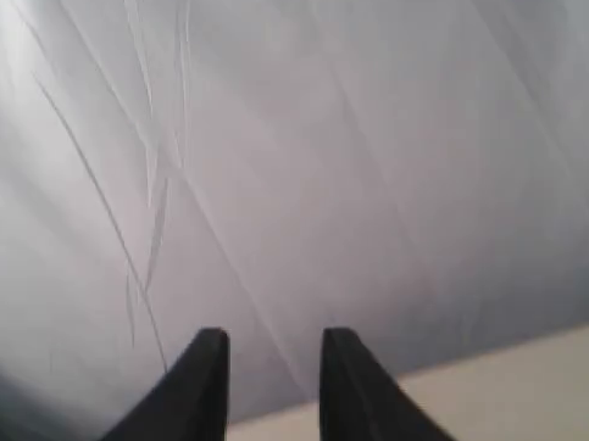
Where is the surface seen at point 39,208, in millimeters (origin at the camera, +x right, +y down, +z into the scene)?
(-313, -14, 733)

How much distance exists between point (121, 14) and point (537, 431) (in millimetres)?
589

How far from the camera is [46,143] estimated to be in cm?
70.3

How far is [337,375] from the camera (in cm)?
10.1

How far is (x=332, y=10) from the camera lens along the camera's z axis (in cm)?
65.7

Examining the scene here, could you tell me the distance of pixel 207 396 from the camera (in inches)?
3.64

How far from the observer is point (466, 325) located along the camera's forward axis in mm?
788

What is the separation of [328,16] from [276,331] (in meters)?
0.40

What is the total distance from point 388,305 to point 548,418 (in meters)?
0.25

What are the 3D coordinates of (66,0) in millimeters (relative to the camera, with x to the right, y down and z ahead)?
(-245, -236, 640)

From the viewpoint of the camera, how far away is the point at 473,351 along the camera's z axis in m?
0.81

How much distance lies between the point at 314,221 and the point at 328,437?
63.2 centimetres

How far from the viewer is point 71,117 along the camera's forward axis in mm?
694

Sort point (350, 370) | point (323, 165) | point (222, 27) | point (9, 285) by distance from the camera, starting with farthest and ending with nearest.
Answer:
1. point (9, 285)
2. point (323, 165)
3. point (222, 27)
4. point (350, 370)

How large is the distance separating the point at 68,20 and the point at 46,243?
0.900ft

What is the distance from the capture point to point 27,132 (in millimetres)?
697

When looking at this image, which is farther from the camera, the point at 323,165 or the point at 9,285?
the point at 9,285

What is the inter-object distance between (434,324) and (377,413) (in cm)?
73.0

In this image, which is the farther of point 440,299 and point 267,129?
point 440,299

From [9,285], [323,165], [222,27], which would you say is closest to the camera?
[222,27]

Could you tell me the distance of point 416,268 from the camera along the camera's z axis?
0.76 meters

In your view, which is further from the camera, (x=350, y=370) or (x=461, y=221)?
(x=461, y=221)

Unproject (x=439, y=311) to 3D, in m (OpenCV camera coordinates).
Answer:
(0.186, 0.117, 0.782)
